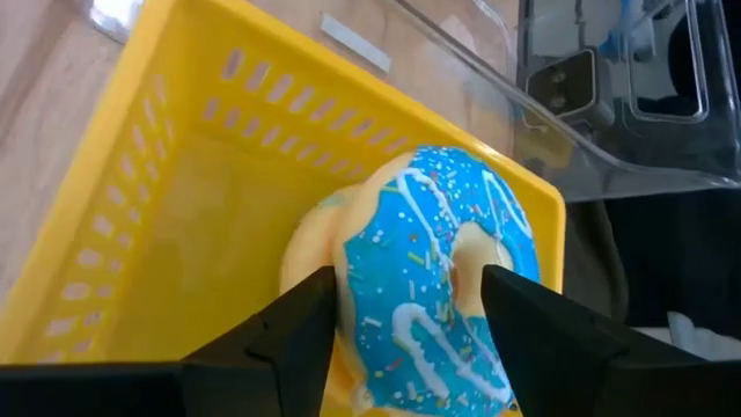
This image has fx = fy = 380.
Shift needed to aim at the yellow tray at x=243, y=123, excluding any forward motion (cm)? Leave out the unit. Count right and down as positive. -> -5, -4
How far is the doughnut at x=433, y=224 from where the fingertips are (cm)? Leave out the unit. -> 2
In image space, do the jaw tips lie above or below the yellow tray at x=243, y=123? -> below
